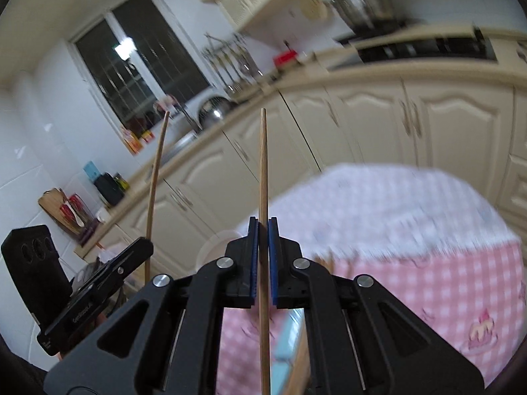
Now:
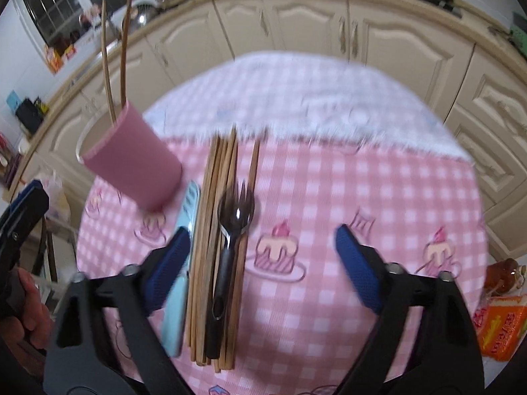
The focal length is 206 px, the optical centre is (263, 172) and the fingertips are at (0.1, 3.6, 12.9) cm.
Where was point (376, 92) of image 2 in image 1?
[442, 198]
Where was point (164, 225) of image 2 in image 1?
[272, 326]
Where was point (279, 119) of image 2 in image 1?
[366, 242]
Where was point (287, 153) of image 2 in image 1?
[373, 271]
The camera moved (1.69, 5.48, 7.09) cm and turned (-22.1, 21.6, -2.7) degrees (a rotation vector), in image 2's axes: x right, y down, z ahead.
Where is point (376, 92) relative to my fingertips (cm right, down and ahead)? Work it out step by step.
In image 1: (442, 198)
Lens distortion: too large to triangulate
Depth by eye ~ 23.0 cm
Right of the camera ~ 15.1 cm
Down from the camera ~ -10.6 cm
Offset = (right, down, depth) - fingertips = (15.1, -10.6, 23.0) - (0.1, 3.6, 12.9) = (15.0, -14.2, 10.1) cm
Is that point where the fingertips would close? no
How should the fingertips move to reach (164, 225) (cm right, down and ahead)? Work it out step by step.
In image 1: (272, 326)
Lens distortion: too large to triangulate
Depth by eye ~ 20.5 cm
Right of the camera ~ -11.1 cm
Down from the camera ~ 6.0 cm
Offset = (right, down, depth) - fingertips = (-11.1, 6.0, 20.5) - (0.1, 3.6, 12.9) = (-11.2, 2.4, 7.6) cm
Is that point where the fingertips would close? no
